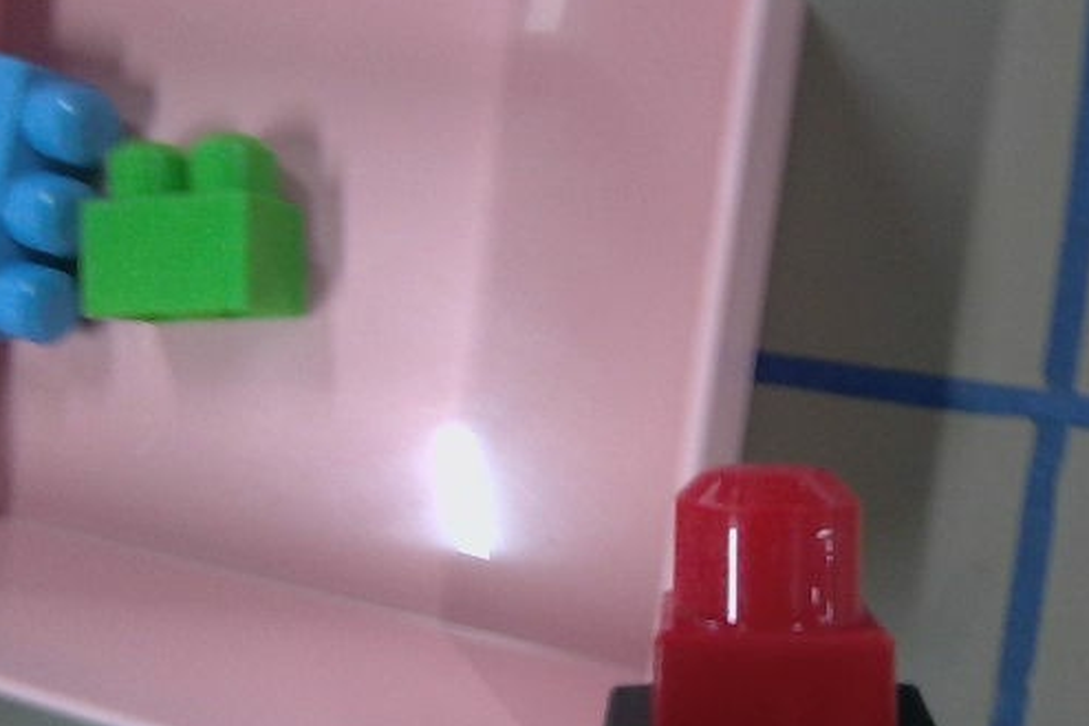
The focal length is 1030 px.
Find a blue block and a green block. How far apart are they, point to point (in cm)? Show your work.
Blue block: at (25, 199), depth ≈ 34.8 cm
Green block: at (197, 250), depth ≈ 32.6 cm
Difference across the image ≈ 7.3 cm
Depth difference = 34.8 - 32.6 = 2.2 cm
Distance = √(difference across the image² + depth difference²) = √(7.3² + 2.2²) = 7.6 cm
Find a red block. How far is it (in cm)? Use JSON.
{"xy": [766, 698], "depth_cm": 13.4}
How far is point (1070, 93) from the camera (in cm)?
30.2
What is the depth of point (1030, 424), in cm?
30.4
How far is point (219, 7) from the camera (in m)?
0.36
